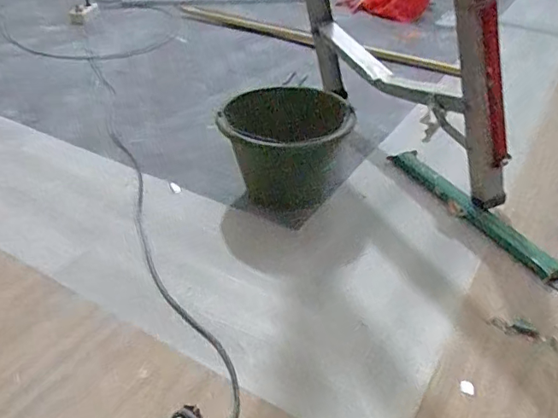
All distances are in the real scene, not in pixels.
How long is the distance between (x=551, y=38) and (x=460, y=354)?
57.38 inches

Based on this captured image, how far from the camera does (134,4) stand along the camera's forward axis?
2069mm

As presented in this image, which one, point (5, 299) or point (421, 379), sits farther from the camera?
point (5, 299)

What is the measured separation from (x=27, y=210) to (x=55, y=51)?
0.98 metres

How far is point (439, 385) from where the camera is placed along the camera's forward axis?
0.62 meters

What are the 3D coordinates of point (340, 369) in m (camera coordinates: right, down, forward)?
(0.082, 0.215, 0.647)

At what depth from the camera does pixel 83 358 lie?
654 mm

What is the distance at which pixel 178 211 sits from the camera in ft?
3.10

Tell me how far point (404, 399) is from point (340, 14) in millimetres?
1830

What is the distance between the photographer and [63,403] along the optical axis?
606 millimetres

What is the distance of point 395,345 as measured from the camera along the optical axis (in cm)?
67.5

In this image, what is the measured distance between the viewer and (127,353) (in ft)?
2.17

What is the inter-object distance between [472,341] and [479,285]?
11.7cm

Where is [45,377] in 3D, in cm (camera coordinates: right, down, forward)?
(-29.8, 21.6, 63.2)

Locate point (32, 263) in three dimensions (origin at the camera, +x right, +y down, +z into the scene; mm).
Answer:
(-426, 94, 856)

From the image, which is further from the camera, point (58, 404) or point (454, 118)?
point (454, 118)

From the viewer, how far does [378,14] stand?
1.99 metres

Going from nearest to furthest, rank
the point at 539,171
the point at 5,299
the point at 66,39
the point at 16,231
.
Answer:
1. the point at 5,299
2. the point at 16,231
3. the point at 539,171
4. the point at 66,39

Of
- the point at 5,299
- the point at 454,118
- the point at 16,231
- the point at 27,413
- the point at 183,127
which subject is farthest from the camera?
the point at 183,127

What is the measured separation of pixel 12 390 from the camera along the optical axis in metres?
0.63

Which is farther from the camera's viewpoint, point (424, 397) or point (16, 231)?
point (16, 231)

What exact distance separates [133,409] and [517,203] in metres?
0.77

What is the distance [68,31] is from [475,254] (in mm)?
1606
